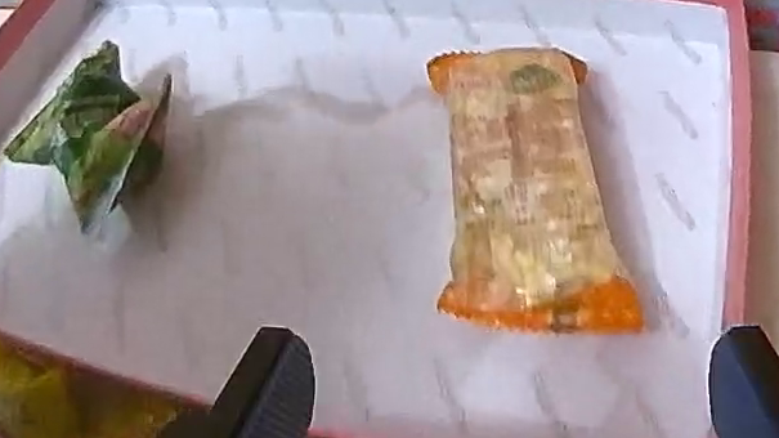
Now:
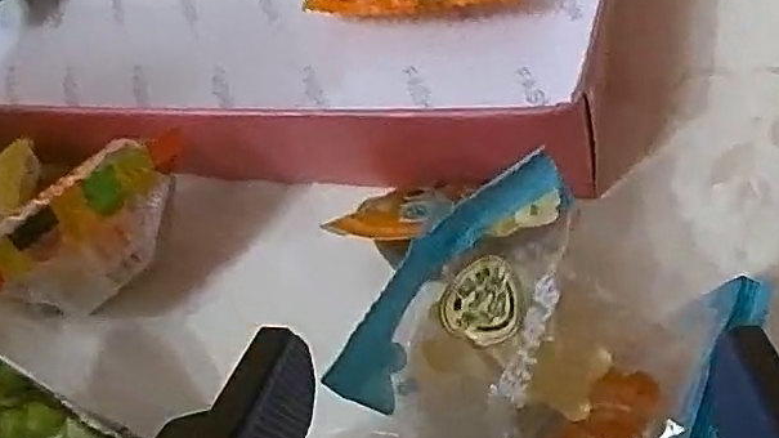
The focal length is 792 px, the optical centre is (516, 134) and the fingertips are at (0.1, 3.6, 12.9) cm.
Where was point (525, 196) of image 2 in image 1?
out of view
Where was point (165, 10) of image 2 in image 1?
[283, 268]
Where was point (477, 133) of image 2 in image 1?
out of view
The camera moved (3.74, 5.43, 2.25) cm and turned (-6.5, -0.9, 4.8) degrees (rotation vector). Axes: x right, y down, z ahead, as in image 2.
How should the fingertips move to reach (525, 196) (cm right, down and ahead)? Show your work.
Match in image 1: out of view, so can't triangulate
Estimated depth ≈ 13.5 cm
Right of the camera = (x − centre x) × depth ÷ focal length = (525 − 516) × 13.5 ÷ 792 = 0.2 cm
Down from the camera = (y − centre y) × depth ÷ focal length = (196 − 134) × 13.5 ÷ 792 = 1.1 cm
From the fingertips = (right, down, depth) − fingertips = (0.2, 1.1, 13.5) − (0.1, 3.6, 12.9) = (0.1, -2.5, 0.6) cm
Is that point where the fingertips would close? no
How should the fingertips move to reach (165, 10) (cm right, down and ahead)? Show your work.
Match in image 1: (283, 268)
Lens distortion: too large to triangulate
Estimated depth ≈ 21.0 cm
Right of the camera ≈ -10.1 cm
Down from the camera ≈ -3.5 cm
From the fingertips = (right, down, depth) − fingertips = (-10.1, -3.5, 21.0) − (0.1, 3.6, 12.9) = (-10.2, -7.1, 8.1) cm
Is that point where the fingertips would close? no
